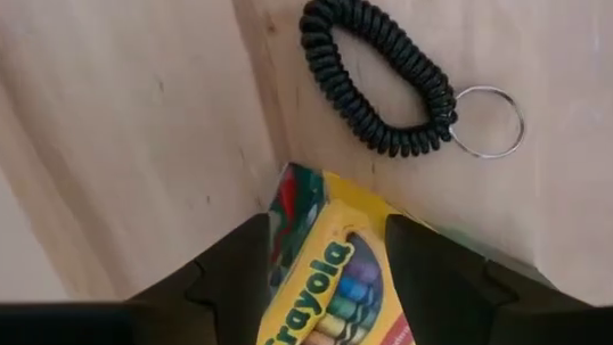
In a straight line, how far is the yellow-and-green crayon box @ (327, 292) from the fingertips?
Straight-line range from the fingertips to the yellow-and-green crayon box @ (327, 292): 19 mm.
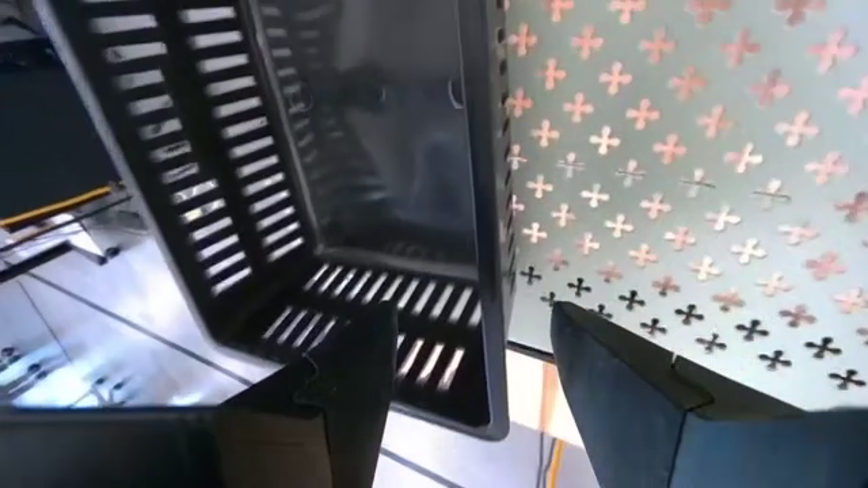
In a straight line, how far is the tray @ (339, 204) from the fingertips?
Straight-line range from the fingertips to the tray @ (339, 204): 268 mm.
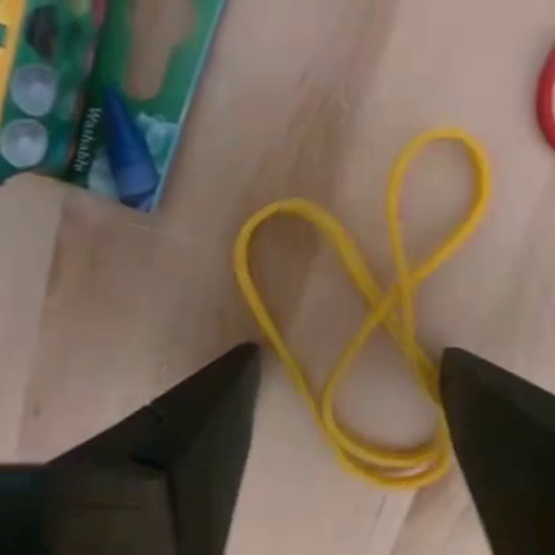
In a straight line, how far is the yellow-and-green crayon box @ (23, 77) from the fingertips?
Straight-line range from the fingertips to the yellow-and-green crayon box @ (23, 77): 80 mm.
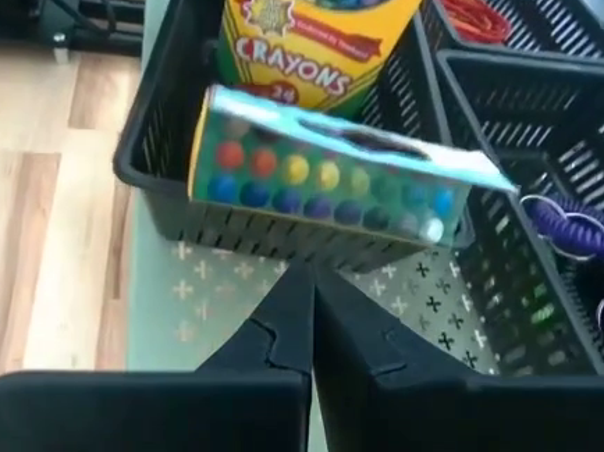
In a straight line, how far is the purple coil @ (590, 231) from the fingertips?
Straight-line range from the fingertips to the purple coil @ (590, 231): 152 mm.
